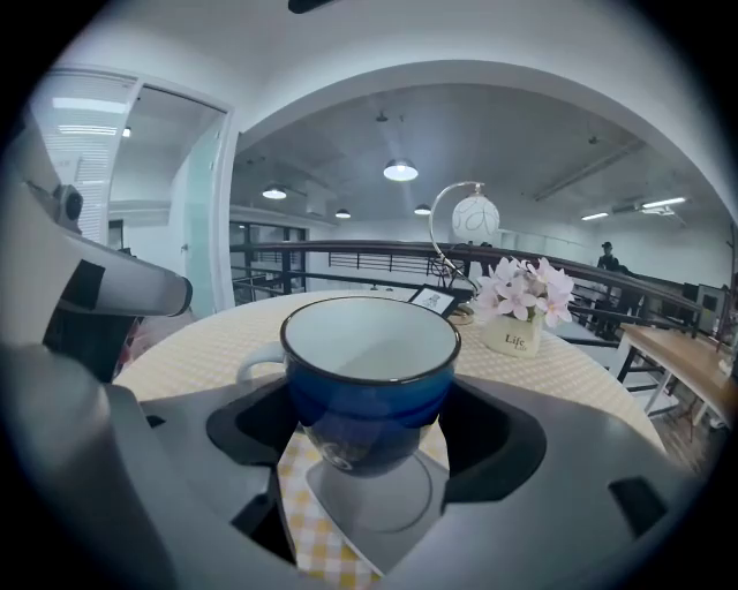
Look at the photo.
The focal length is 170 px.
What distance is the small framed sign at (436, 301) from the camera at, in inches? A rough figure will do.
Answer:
18in
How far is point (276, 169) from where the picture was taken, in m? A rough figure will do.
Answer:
3.43m
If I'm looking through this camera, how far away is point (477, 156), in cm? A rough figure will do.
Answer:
259cm
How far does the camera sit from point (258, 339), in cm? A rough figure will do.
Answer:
31cm
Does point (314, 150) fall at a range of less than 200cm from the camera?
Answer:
No
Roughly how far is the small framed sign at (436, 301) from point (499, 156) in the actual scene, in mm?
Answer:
4035mm
